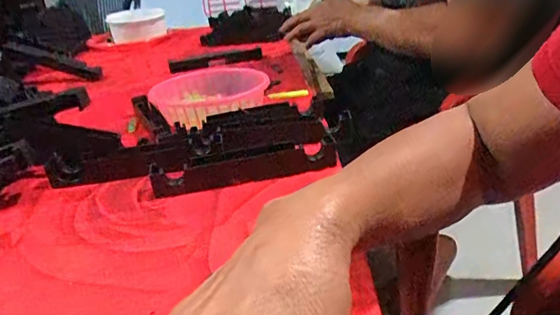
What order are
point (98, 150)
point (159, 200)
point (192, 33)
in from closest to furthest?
point (159, 200), point (98, 150), point (192, 33)

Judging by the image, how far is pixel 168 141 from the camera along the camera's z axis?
0.53 meters

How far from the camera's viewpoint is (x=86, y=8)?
1.99 m

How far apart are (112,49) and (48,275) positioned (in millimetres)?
840

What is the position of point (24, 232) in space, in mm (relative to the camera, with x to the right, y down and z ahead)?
(-240, 70, 431)

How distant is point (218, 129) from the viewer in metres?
0.55

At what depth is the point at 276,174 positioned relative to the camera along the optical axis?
19.16 inches

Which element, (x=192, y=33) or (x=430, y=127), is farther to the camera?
(x=192, y=33)

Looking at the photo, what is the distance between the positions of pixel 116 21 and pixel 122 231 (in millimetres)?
883

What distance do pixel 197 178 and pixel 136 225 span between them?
80mm

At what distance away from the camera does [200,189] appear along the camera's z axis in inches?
18.97

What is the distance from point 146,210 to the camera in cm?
46.1

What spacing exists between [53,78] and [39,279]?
67.1cm

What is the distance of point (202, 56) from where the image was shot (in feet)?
3.08

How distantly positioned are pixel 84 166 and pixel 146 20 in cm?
73.3

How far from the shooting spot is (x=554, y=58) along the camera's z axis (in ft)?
0.96

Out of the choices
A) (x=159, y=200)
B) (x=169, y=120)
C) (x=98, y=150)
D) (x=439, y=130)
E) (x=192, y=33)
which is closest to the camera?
(x=439, y=130)

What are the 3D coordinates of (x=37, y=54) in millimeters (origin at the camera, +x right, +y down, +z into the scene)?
(-463, -198, 875)

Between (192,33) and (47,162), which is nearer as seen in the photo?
(47,162)

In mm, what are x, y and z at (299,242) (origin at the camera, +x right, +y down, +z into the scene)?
(8, 37, 199)

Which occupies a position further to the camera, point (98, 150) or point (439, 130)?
point (98, 150)

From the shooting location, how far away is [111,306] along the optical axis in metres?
0.33

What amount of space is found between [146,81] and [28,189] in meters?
0.45
